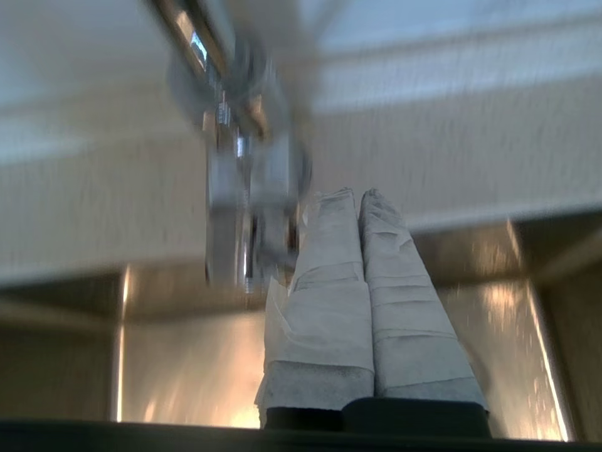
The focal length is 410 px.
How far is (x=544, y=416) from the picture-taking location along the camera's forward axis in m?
0.405

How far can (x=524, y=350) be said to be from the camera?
1.384ft

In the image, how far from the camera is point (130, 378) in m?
0.482

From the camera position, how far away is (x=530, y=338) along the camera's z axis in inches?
16.70

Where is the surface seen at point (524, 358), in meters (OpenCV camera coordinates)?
(0.240, 0.142, 0.420)

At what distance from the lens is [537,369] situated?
41.5 centimetres

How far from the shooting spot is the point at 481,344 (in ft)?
1.427

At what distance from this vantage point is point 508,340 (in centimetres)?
42.8

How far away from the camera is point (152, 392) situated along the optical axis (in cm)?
47.7

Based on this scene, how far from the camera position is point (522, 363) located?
1.375ft

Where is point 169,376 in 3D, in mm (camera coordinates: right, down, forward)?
(-155, 178, 479)

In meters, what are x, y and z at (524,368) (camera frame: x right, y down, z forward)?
(0.239, 0.152, 0.418)
